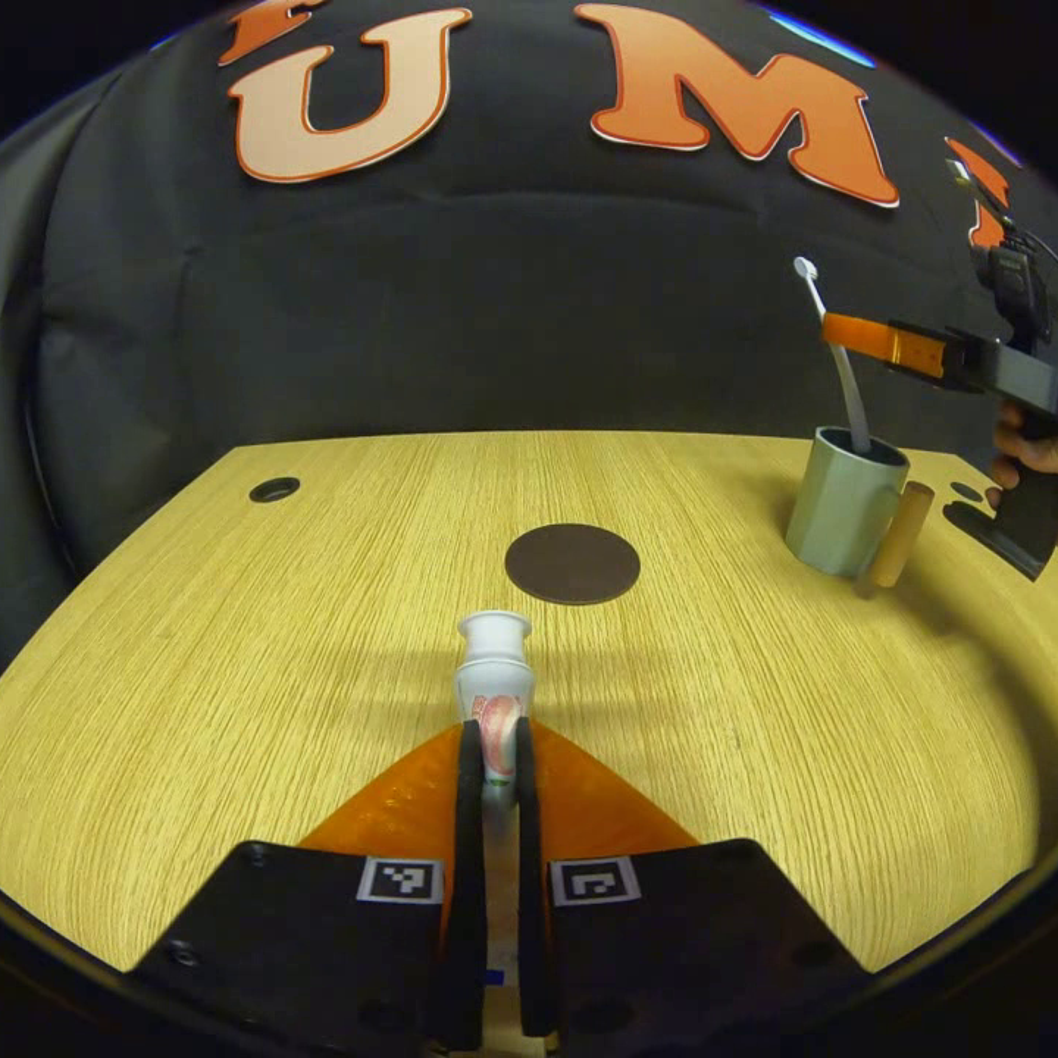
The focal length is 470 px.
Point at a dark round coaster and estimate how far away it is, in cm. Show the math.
Position in the image: (572, 565)
Endpoints: (504, 565), (639, 565)
Size in pixels = 639 - 504 = 135 px
Real size ≈ 10.3 cm
Distance = focal length * real size / size in pixels = 470 * 10.3 / 135 = 35.9 cm
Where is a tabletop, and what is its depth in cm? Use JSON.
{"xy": [276, 490], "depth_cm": 48.1}
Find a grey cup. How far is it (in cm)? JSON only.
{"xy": [847, 503], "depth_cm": 28.1}
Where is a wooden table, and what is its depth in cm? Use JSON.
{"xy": [218, 661], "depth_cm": 27.1}
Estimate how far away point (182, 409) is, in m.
0.536
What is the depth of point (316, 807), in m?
0.189
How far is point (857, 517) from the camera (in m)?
0.280
